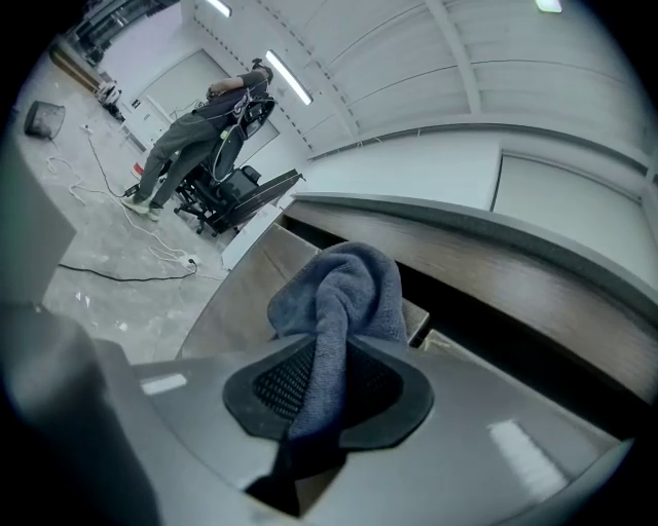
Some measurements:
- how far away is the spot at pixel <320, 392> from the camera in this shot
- Depth: 80 mm.
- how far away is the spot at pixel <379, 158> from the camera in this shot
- Depth: 1534 mm.
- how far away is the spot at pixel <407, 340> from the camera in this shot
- Depth: 95 mm.
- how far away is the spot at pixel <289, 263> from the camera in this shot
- Depth: 212 mm.
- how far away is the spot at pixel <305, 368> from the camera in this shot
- Depth: 84 mm.
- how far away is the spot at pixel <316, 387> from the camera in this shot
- Depth: 81 mm.
